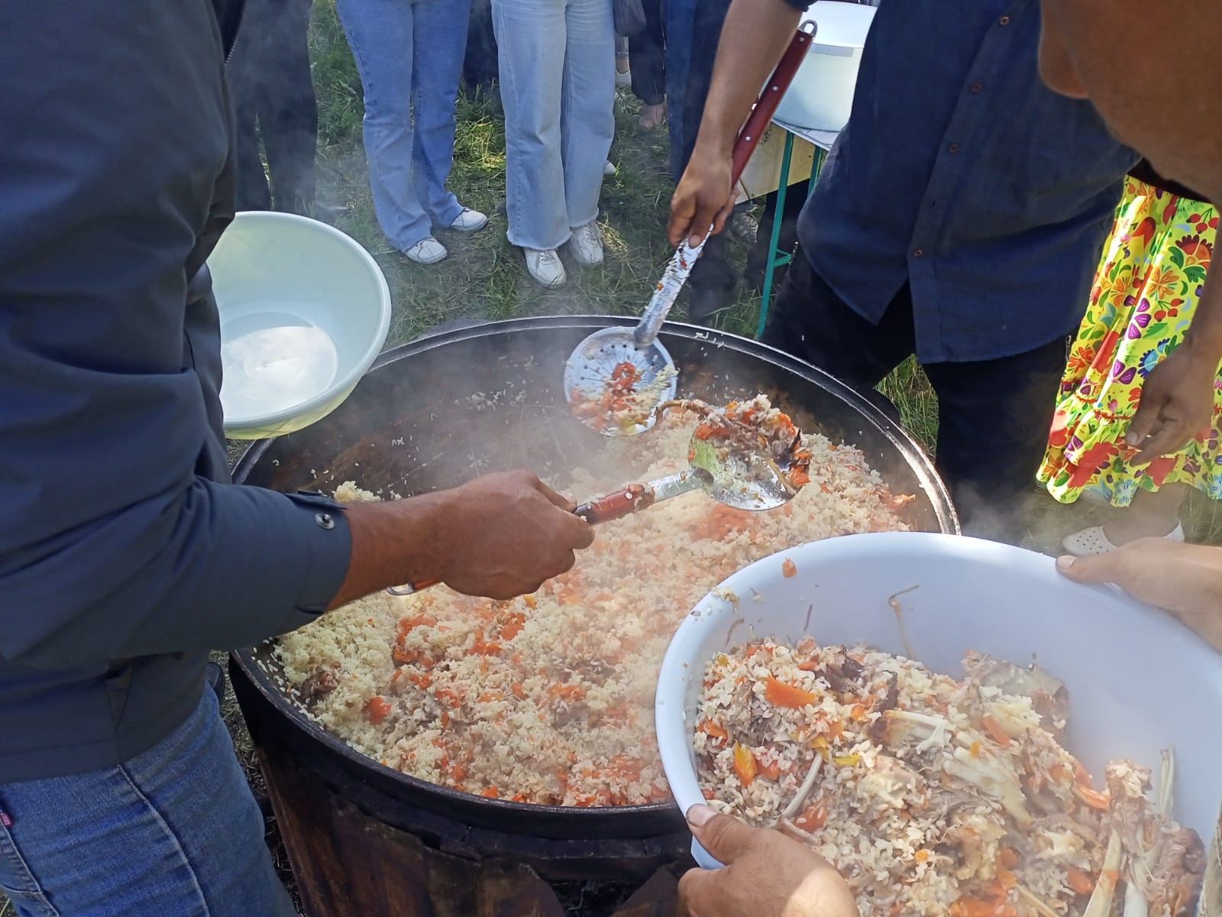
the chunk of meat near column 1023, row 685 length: 10cm
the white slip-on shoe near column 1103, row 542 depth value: 187cm
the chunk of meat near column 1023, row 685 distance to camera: 95cm
